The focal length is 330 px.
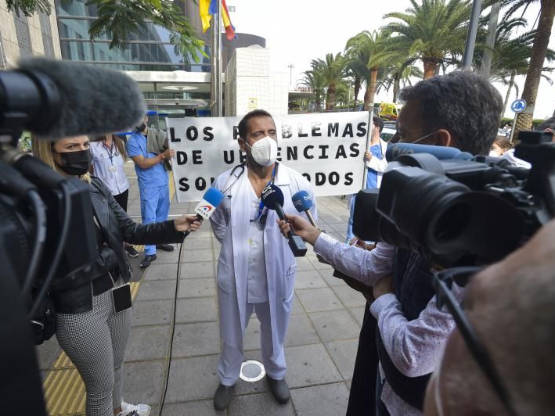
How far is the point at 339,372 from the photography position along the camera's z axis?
257 centimetres

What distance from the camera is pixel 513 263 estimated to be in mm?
440

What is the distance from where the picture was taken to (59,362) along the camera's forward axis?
2509 mm

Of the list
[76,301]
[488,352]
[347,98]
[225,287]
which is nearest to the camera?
[488,352]

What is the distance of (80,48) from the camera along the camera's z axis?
45.0ft

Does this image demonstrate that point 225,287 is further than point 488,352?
Yes

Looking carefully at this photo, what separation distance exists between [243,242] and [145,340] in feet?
4.78

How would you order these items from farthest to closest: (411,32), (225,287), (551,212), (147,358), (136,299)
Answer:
(411,32)
(136,299)
(147,358)
(225,287)
(551,212)

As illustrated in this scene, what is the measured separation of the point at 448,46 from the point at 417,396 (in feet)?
66.9

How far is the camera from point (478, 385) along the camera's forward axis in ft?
1.56

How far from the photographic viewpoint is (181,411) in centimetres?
219

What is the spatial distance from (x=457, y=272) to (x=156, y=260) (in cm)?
427

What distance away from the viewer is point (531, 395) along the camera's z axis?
39 cm

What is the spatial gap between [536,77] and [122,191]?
53.5 ft

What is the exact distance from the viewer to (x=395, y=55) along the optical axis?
2065 cm

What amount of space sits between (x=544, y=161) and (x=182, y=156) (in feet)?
11.1

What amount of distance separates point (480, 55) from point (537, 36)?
7.30 m

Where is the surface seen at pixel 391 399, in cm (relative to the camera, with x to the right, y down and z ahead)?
(42, 72, 127)

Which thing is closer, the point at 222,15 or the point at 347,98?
the point at 222,15

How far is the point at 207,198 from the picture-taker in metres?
1.92

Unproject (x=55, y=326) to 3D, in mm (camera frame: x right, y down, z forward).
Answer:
(-1005, 536, 1469)

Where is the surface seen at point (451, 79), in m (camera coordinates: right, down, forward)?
(0.65, -0.49, 1.29)

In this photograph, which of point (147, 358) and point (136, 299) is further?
point (136, 299)
